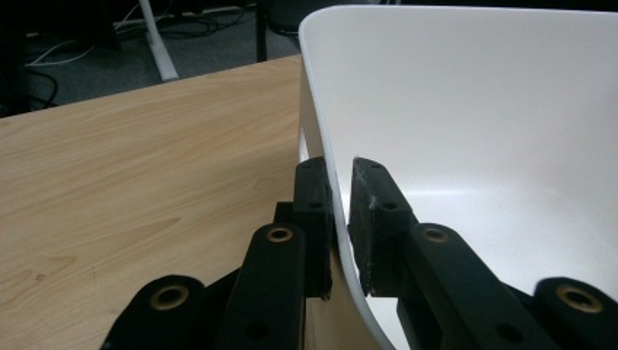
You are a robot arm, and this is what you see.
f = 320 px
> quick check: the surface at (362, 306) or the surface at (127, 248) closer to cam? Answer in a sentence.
Weighing the surface at (362, 306) against the surface at (127, 248) for camera distance, the nearer is the surface at (362, 306).
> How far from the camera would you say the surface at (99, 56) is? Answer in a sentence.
The z-distance from the camera to the surface at (99, 56) is 61.1 inches.
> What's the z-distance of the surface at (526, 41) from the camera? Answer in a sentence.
In this image, the depth of the surface at (526, 41) is roughly 8.5 inches.
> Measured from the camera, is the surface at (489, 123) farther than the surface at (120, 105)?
No
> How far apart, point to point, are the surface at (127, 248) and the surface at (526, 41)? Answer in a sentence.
The Euclidean distance from the surface at (127, 248) to the surface at (526, 41) measures 12.4 inches.
